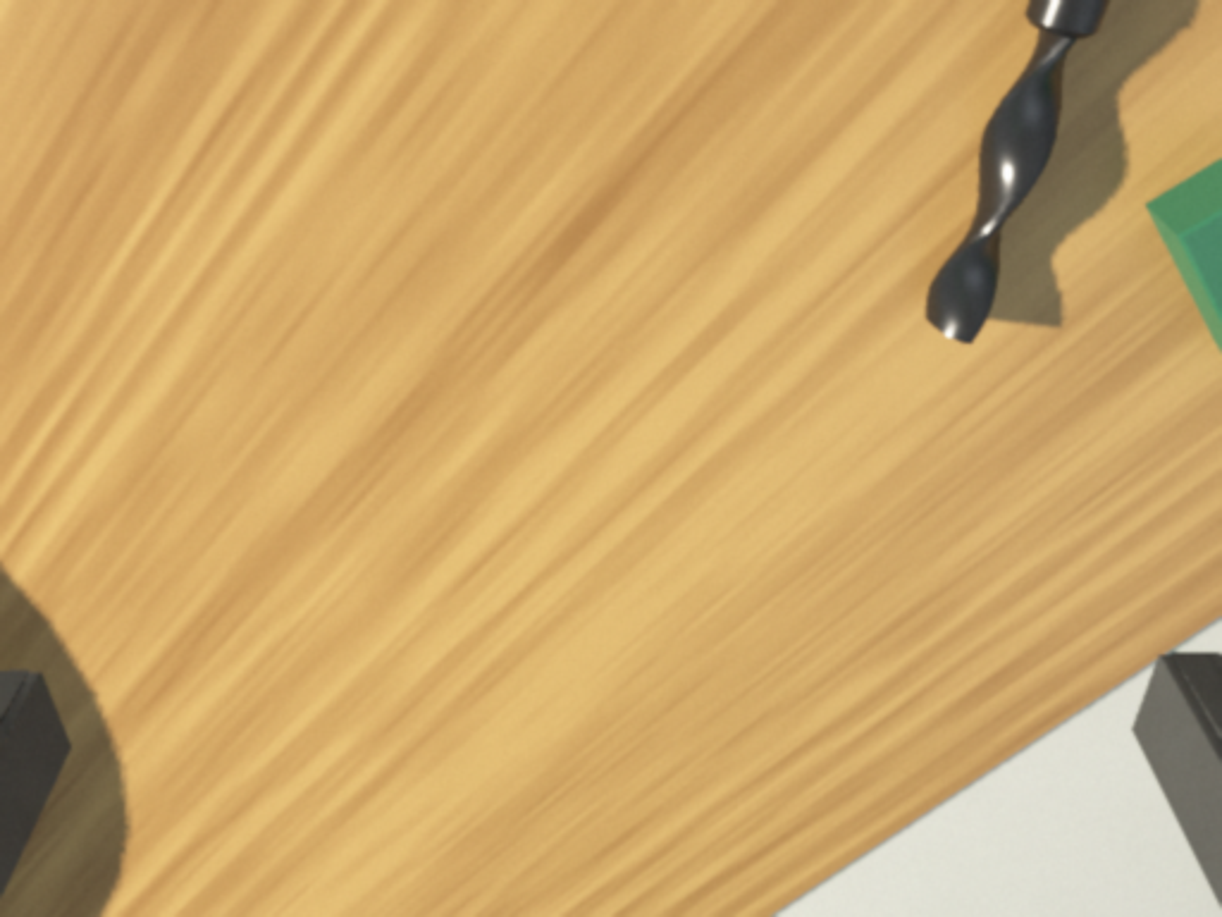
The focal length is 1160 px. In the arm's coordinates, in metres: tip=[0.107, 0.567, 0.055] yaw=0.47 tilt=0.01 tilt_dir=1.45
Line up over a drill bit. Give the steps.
Drill bit: pixel (1010, 165)
Spot straight below the gripper: (591, 216)
Offset right in the image: about 0.067 m
Offset up in the image: about 0.011 m
Image right, in the arm's axes = (cos(yaw), sin(yaw)) = (cos(0.47), sin(0.47)) = (0.892, 0.453)
Image up, in the arm's axes = (-sin(yaw), cos(yaw)) = (-0.453, 0.892)
Move = offset right * image right + offset up * image up = 0.067 * (0.892, 0.453) + 0.011 * (-0.453, 0.892) = (0.055, 0.040) m
Goal = tip + move = (0.107, 0.567) + (0.055, 0.040) = (0.162, 0.607) m
Distance to move = sqrt(0.055^2 + 0.040^2) = 0.068 m
Lined up before the move (within 0.02 m)? 0.068 >= 0.02, so no
